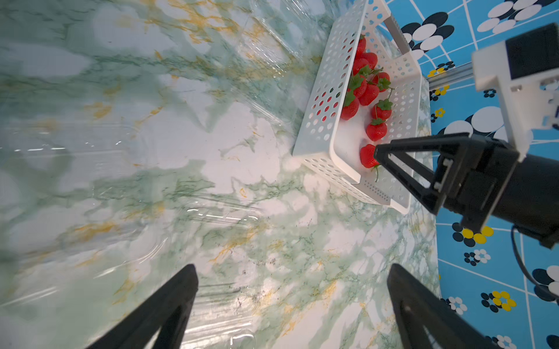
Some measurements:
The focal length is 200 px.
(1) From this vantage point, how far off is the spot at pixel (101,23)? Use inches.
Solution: 6.6 inches
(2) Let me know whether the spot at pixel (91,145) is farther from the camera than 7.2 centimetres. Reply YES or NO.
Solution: YES
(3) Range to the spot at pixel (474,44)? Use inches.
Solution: 22.2 inches
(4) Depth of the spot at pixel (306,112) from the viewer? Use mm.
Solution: 301 millimetres
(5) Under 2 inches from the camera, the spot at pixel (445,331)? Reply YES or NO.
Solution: NO
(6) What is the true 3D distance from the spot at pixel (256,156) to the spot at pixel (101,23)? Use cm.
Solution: 18.0 centimetres
